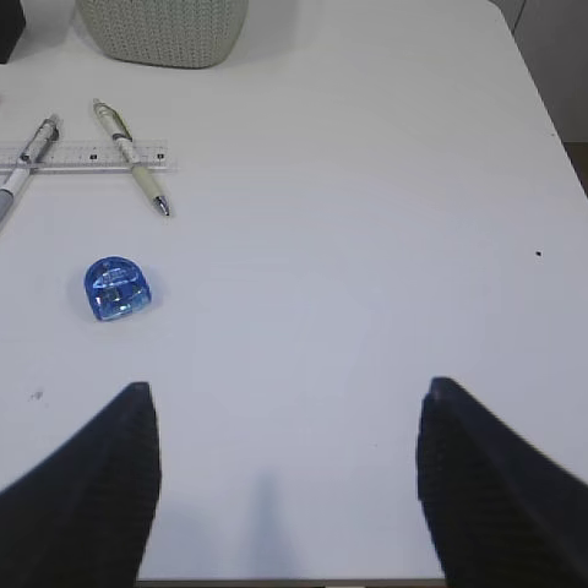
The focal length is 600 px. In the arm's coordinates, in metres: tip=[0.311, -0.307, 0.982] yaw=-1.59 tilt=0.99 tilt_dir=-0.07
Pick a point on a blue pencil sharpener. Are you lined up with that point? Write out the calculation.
Blue pencil sharpener: pixel (115, 284)
Spot straight below the gripper: (251, 549)
Error right in the image ≈ -0.087 m
Error up in the image ≈ 0.153 m
Image right, in the arm's axes = (cos(yaw), sin(yaw)) = (cos(-1.59), sin(-1.59)) = (-0.019, -1.000)
Image up, in the arm's axes = (-sin(yaw), cos(yaw)) = (1.000, -0.019)
Move = error right × image right + error up × image up = -0.087 × (-0.019, -1.000) + 0.153 × (1.000, -0.019) = (0.155, 0.084) m
Goal = tip + move = (0.311, -0.307) + (0.155, 0.084) = (0.466, -0.223) m
Length of the move = √(0.155² + 0.084²) = 0.176 m
Lined up (within 0.02 m)? 0.176 ≥ 0.02, so no
